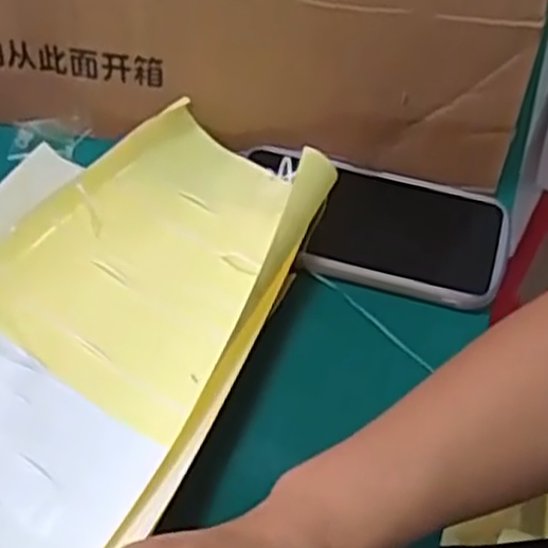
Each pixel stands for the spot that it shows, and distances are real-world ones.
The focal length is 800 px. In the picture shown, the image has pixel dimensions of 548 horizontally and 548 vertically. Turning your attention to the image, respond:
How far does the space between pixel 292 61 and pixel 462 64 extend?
0.10 meters

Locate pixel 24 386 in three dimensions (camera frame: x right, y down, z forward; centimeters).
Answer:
(-13.3, 6.0, 42.0)

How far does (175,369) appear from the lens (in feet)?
1.42

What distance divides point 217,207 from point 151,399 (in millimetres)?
136

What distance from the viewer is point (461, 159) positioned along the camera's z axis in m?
0.52

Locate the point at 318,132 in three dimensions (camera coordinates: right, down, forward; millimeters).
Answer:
(28, -89, 528)

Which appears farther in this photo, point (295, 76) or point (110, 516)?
point (295, 76)

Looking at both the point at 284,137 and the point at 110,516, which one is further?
the point at 284,137

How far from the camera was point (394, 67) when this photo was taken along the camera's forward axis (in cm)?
49.7

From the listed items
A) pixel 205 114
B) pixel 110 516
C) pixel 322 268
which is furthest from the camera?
pixel 205 114

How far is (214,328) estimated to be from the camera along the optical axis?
1.453 ft

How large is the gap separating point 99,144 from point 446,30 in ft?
0.77

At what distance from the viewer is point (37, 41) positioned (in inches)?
20.52

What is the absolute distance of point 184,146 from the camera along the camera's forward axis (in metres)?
0.52

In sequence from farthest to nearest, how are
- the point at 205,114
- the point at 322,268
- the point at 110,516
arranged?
1. the point at 205,114
2. the point at 322,268
3. the point at 110,516

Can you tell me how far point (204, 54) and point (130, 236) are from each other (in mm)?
123

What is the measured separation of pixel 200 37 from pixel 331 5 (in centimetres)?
8.2

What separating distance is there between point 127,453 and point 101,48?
262 millimetres

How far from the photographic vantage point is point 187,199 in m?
0.50

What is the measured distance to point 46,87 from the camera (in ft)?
1.77

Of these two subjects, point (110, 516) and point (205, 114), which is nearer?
point (110, 516)

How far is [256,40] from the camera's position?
502mm

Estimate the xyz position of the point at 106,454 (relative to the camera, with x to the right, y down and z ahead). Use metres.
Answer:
(-0.085, 0.091, 0.394)
